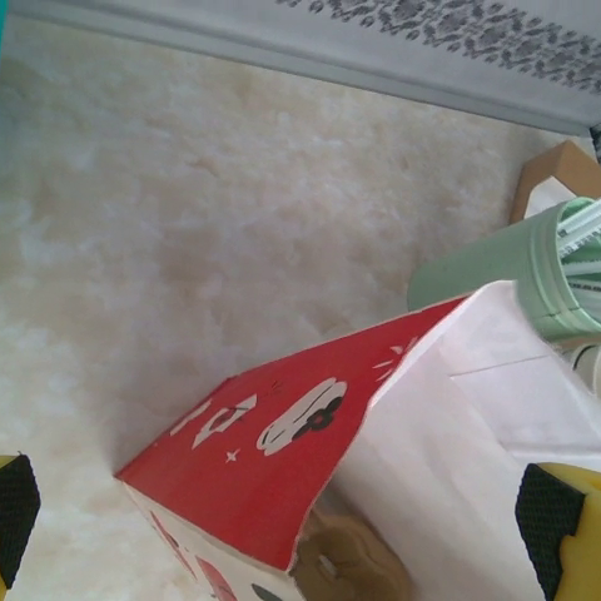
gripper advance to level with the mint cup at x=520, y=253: 28.0 cm
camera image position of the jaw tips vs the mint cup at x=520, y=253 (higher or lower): Lower
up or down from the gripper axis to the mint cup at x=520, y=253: Down
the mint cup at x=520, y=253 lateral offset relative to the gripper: Right 18.3 cm
